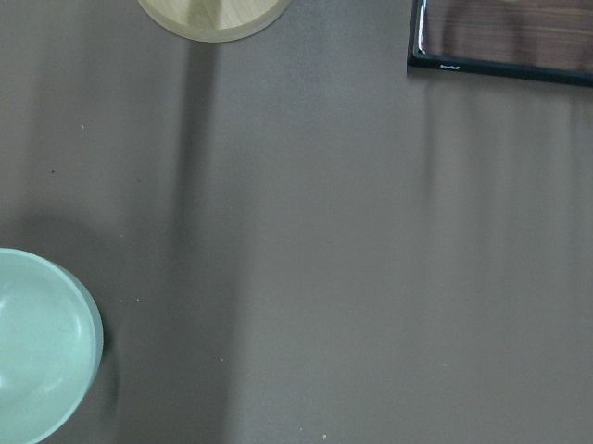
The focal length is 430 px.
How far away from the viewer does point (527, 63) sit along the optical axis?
35.0 cm

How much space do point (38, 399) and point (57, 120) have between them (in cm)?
22.0

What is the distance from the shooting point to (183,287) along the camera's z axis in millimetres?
342

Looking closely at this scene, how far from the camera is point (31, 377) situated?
1.099ft

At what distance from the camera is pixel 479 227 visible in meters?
0.347

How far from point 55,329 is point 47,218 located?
0.291 feet

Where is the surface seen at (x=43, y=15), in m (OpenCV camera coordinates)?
(-0.212, -0.171, 0.354)

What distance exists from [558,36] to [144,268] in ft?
1.274

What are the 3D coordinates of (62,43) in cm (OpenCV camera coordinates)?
(-19.4, -14.6, 35.3)

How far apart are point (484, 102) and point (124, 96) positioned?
295 mm

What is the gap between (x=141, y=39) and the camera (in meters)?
0.354

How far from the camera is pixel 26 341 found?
13.30 inches

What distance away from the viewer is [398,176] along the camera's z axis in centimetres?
34.9

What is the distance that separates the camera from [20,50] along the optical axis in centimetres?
35.2

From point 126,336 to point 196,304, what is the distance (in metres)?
0.061

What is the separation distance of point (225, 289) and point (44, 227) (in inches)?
6.07

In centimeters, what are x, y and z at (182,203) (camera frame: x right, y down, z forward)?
(-9.2, -1.3, 34.6)

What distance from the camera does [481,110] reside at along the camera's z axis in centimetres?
35.3
